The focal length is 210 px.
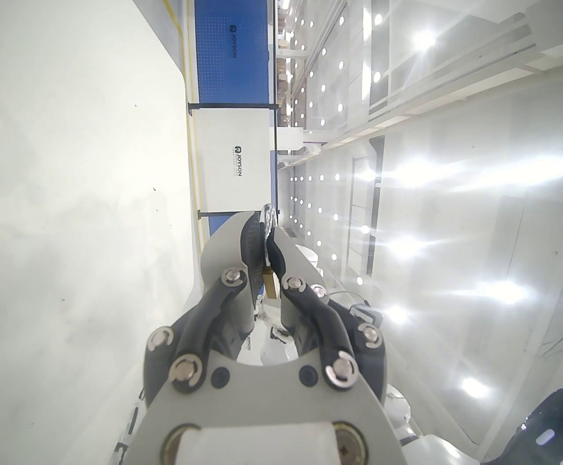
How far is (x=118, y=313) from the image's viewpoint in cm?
26.7

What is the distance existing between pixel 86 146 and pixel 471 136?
12.602ft

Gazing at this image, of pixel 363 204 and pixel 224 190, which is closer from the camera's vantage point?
pixel 224 190

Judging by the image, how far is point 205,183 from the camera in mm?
3129

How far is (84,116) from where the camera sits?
8.20 inches

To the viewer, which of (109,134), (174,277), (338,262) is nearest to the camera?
(109,134)

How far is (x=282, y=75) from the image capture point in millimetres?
6542

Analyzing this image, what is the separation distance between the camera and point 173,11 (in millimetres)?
2203

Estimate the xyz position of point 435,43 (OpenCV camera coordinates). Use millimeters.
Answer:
(2413, -2817, 2830)

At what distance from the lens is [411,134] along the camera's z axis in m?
3.445

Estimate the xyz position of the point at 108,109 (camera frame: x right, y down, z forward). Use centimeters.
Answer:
(-20.4, -15.2, 24.7)

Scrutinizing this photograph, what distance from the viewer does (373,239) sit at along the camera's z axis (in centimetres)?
452.0

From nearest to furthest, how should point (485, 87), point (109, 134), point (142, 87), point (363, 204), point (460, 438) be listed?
point (109, 134)
point (142, 87)
point (485, 87)
point (460, 438)
point (363, 204)

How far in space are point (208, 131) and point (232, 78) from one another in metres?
0.766

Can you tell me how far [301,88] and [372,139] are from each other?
382.1 centimetres

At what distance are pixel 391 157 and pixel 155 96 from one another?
4.454m

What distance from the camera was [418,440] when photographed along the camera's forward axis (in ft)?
1.254

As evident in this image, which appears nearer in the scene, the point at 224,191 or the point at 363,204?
the point at 224,191

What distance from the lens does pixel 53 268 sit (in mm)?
173

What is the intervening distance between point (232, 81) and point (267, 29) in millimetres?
811

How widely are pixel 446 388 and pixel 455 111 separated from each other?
4.094 meters

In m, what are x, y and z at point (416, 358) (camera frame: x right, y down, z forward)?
(2.499, 2.184, 3.519)

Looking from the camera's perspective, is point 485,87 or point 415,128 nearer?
point 485,87
